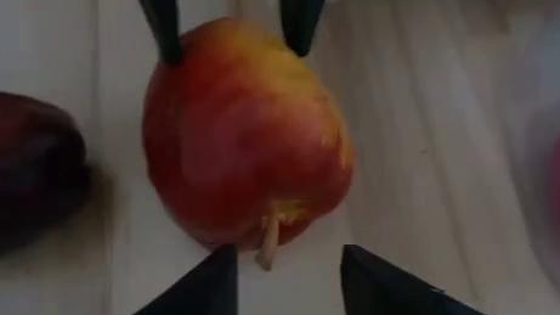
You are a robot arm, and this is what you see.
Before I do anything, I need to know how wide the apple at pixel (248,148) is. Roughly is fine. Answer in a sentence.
Width-wise, the apple at pixel (248,148) comes in at 6 centimeters.
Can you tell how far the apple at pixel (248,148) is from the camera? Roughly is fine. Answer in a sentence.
Measured from the camera, the apple at pixel (248,148) is 12 centimeters away.
